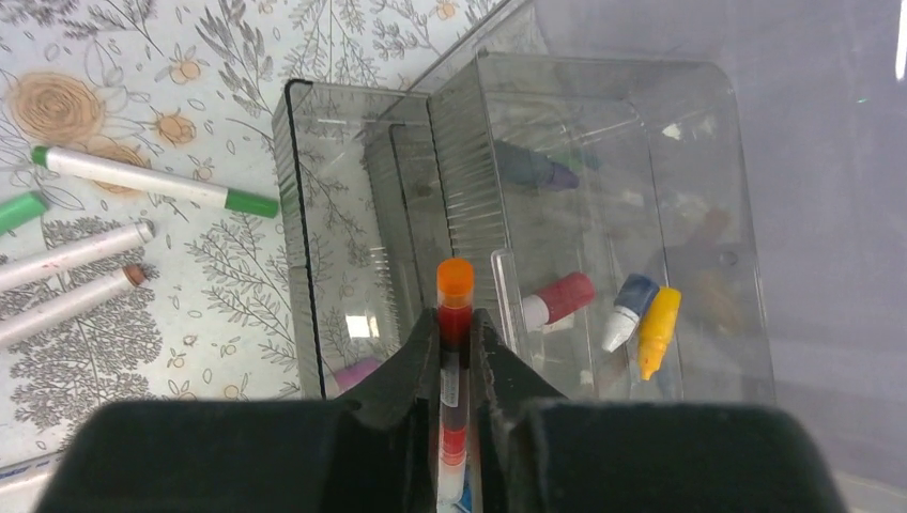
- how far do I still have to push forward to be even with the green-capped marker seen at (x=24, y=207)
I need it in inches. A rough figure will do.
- 4 inches
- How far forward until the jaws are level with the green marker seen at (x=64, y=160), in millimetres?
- 115 millimetres
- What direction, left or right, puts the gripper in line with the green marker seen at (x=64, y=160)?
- left
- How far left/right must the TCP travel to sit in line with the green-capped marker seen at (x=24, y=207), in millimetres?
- 223 millimetres left
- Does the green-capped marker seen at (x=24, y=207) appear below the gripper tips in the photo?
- no
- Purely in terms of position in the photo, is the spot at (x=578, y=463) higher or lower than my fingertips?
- lower
